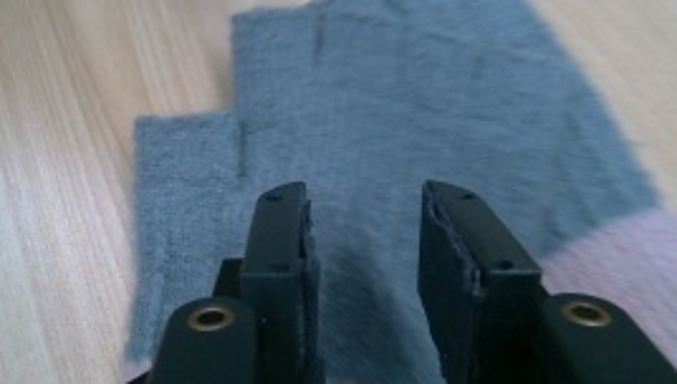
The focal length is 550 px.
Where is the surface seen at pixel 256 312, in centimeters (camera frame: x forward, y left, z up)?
(7.1, 1.1, -1.6)

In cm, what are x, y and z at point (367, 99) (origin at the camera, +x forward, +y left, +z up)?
(16.2, -0.8, 2.7)

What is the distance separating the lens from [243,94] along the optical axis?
0.530ft

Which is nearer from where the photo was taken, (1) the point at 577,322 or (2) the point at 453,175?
(1) the point at 577,322

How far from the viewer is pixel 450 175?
0.505 ft

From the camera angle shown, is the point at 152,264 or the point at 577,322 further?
the point at 152,264

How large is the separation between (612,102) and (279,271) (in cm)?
14.6

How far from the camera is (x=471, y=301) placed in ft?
0.234

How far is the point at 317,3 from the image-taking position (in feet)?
0.592

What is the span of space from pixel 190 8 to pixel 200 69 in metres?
0.024

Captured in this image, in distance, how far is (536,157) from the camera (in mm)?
156

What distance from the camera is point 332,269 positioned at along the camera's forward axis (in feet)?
0.460

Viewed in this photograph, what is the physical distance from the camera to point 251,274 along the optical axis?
0.071 meters

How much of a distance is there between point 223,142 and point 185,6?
2.35 inches

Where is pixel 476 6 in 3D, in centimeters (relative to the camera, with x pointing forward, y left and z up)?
(18.0, -4.5, 6.1)

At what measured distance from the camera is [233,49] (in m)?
0.169

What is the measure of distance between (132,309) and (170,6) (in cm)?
10.0

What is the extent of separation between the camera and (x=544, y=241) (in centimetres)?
14.4

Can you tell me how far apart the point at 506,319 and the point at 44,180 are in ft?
0.451

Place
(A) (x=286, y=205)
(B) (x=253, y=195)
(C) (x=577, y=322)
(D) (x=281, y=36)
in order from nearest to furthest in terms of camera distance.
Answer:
(C) (x=577, y=322)
(A) (x=286, y=205)
(B) (x=253, y=195)
(D) (x=281, y=36)

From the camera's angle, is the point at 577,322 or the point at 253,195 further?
the point at 253,195

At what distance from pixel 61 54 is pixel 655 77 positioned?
0.192 m

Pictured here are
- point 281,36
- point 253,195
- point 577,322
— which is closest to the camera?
point 577,322
